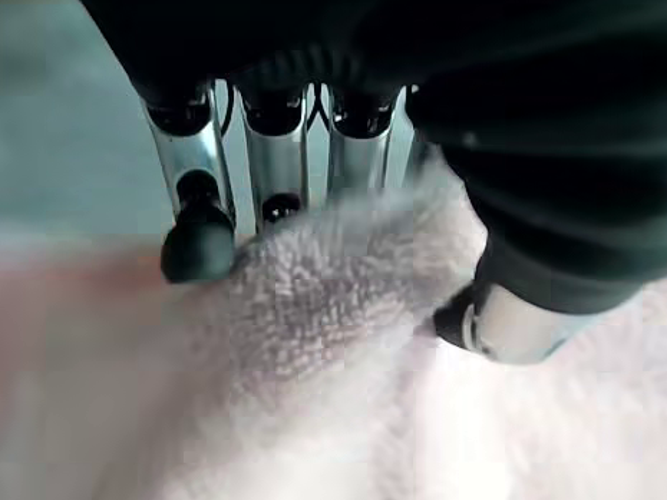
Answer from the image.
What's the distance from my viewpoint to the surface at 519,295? ~0.089 m
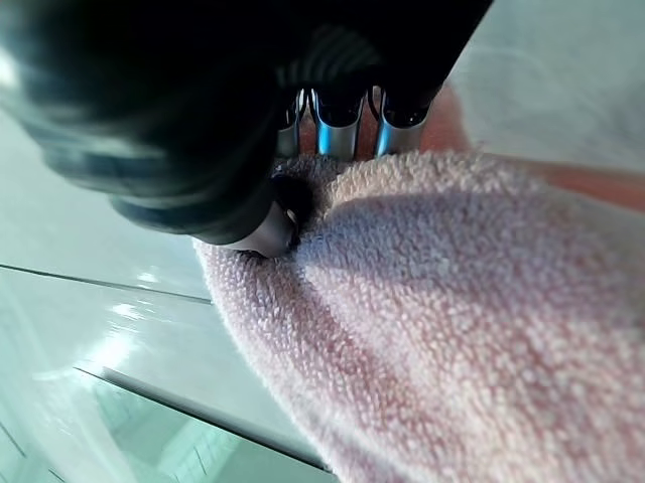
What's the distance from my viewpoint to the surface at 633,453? ~0.080 m
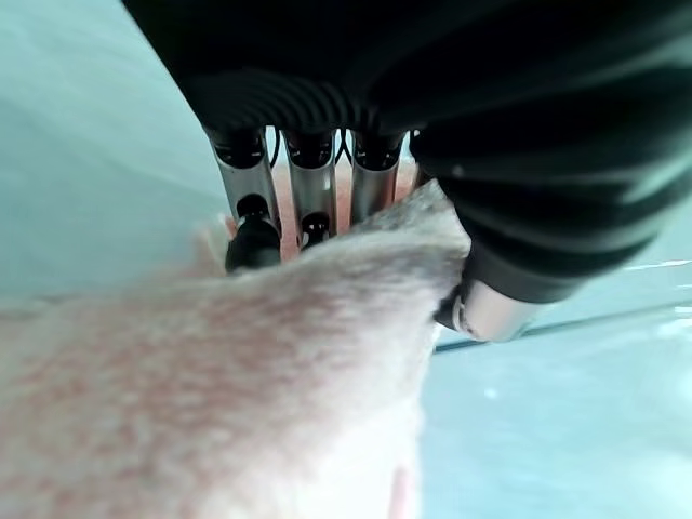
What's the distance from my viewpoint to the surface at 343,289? ~0.109 m
